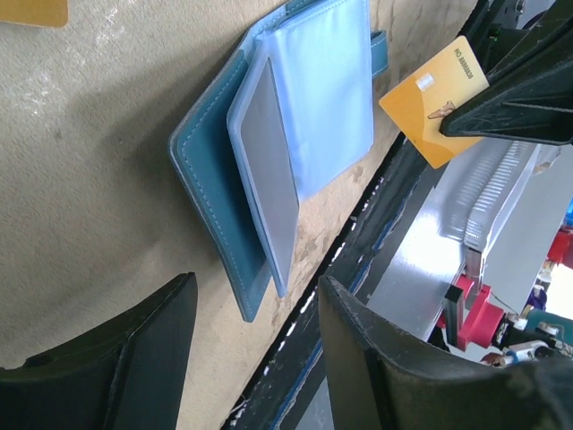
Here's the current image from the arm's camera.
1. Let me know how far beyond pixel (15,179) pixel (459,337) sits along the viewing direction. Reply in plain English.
85.4 centimeters behind.
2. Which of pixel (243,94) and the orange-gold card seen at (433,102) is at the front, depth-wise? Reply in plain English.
The closer one is pixel (243,94).
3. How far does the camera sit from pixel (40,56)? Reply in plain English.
About 10.3 centimeters.
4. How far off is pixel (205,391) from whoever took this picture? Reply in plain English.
Somewhere near 22.6 centimeters.
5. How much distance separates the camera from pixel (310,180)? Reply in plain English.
That's 21.3 centimeters.
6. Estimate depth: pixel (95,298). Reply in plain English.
About 14.4 centimeters from the camera.
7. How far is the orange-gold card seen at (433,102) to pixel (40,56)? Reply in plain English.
About 20.3 centimeters, straight-line.
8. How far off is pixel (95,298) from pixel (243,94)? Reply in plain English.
Estimated: 9.4 centimeters.
